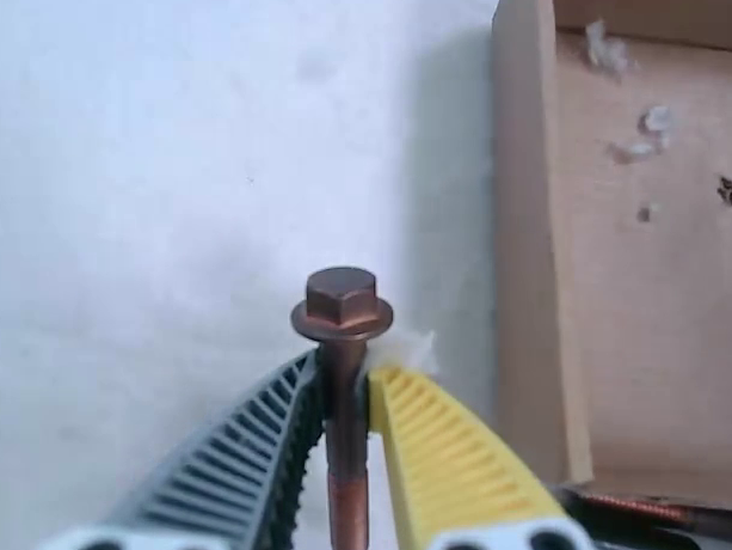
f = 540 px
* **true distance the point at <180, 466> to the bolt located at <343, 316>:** 43mm
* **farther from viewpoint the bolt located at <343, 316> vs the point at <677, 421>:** the point at <677, 421>
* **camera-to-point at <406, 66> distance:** 225mm
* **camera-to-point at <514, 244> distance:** 176mm
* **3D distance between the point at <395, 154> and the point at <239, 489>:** 152mm
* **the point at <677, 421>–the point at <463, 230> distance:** 96mm
